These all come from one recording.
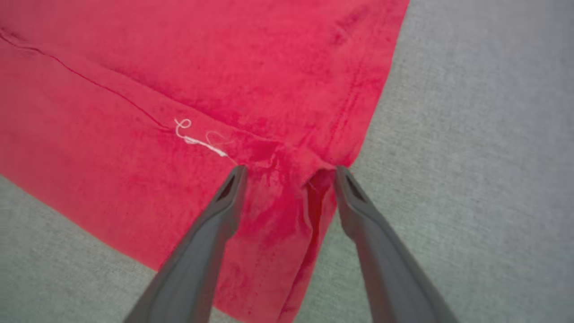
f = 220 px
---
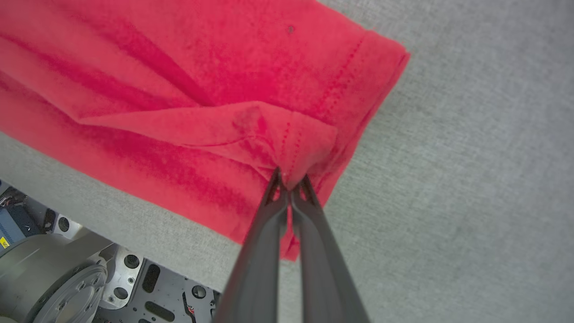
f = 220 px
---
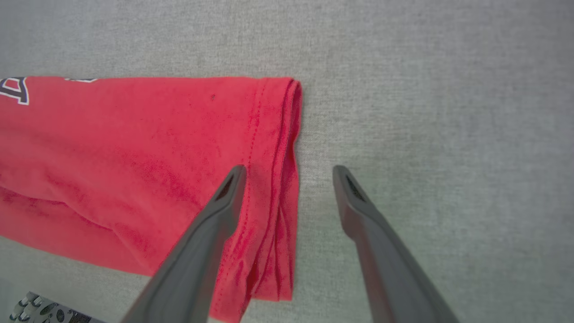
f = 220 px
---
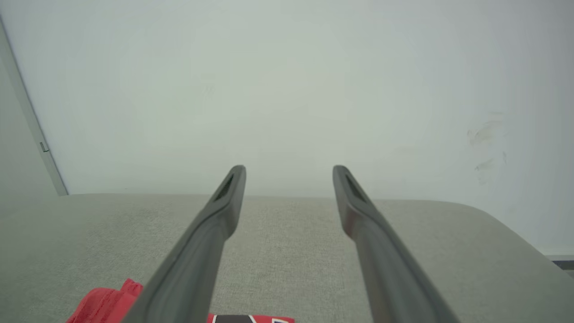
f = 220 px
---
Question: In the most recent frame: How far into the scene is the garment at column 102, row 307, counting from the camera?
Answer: 0.219 meters

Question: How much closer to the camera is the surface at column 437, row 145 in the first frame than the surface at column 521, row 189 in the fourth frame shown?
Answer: 0.454 meters

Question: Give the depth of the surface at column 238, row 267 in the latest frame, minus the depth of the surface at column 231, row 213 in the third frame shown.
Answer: 0.217 meters

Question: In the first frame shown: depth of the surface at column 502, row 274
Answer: 0.119 meters

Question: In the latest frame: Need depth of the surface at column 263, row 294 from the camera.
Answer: 0.262 meters

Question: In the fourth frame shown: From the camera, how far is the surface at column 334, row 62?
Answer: 0.556 meters

